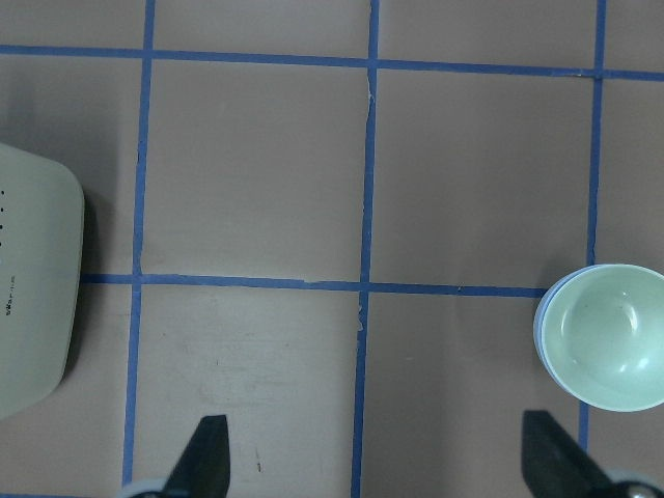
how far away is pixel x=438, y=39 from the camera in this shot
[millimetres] 517 mm.
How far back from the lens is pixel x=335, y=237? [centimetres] 51.4 cm.
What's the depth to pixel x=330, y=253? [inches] 20.2 in.
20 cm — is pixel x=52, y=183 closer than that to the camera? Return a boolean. False
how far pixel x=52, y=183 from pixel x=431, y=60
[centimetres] 39.8 cm.
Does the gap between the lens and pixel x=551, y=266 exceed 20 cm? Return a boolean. True
